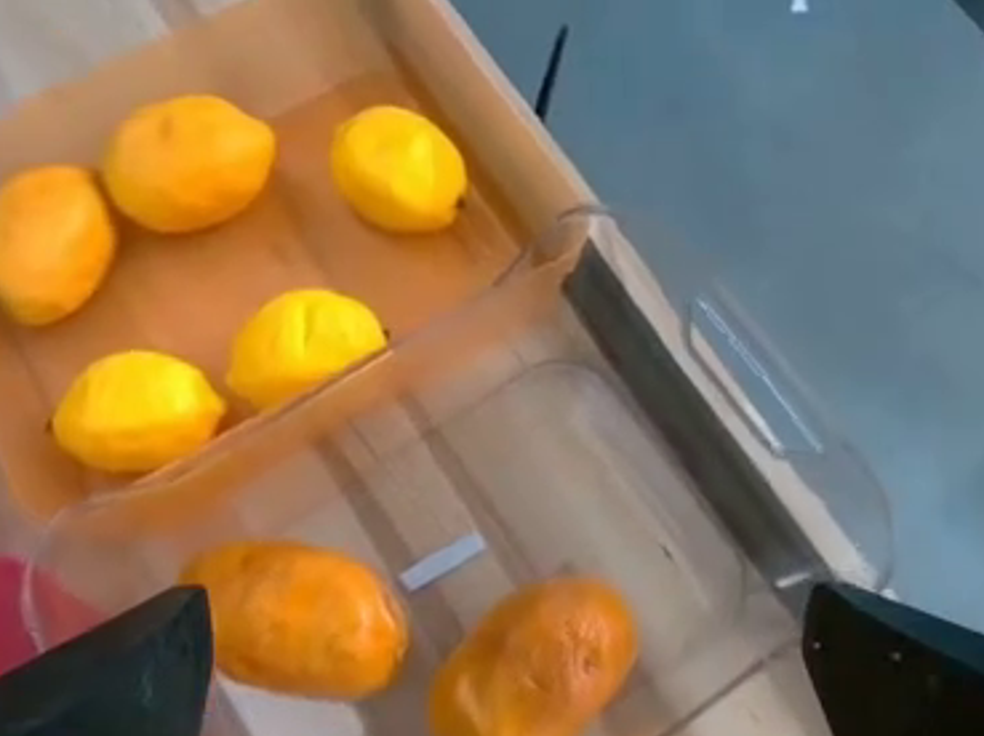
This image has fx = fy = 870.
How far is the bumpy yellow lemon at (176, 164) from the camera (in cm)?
38.5
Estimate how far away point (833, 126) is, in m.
1.480
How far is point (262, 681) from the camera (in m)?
0.319
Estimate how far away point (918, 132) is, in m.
1.479
